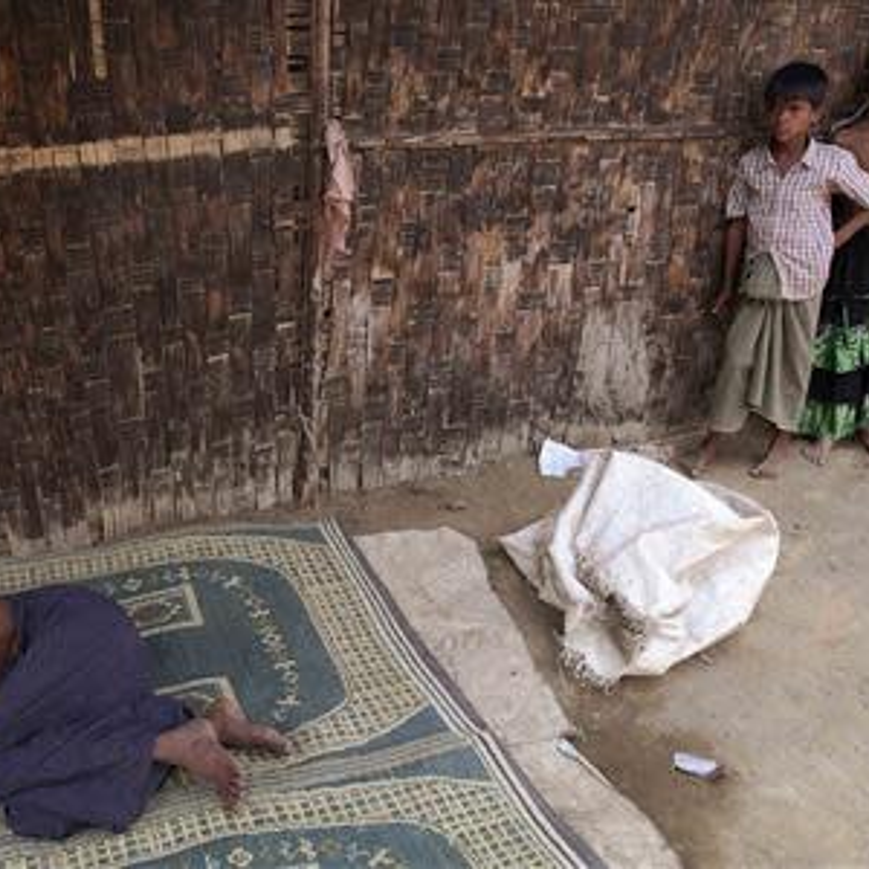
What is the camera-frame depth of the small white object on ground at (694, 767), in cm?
272.9
